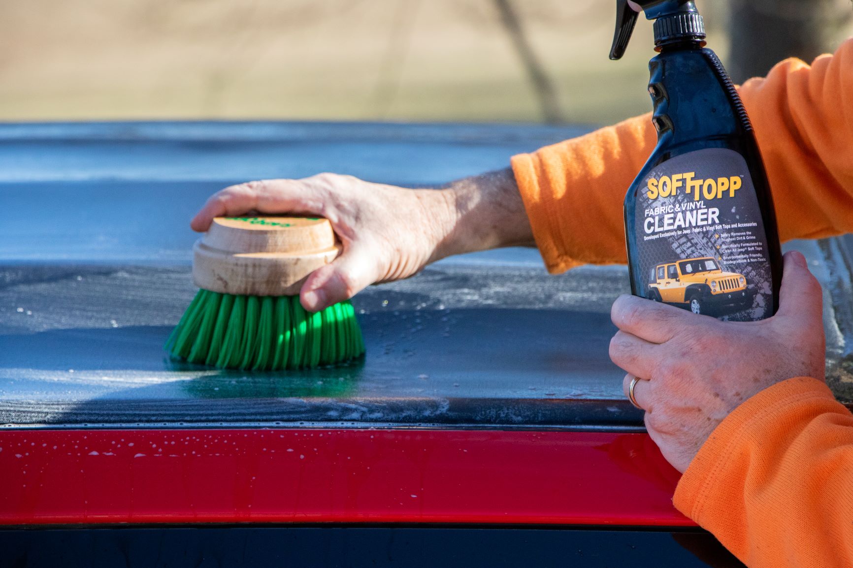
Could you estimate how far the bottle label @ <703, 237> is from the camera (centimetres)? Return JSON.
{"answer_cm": 70.0}
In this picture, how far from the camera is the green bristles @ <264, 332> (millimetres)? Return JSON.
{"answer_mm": 847}
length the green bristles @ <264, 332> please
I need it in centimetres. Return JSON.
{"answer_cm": 12.1}
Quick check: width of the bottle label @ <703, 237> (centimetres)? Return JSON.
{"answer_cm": 9.0}
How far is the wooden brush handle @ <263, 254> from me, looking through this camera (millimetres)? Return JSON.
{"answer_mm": 828}
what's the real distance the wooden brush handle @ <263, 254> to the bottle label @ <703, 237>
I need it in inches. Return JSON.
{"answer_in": 11.0}
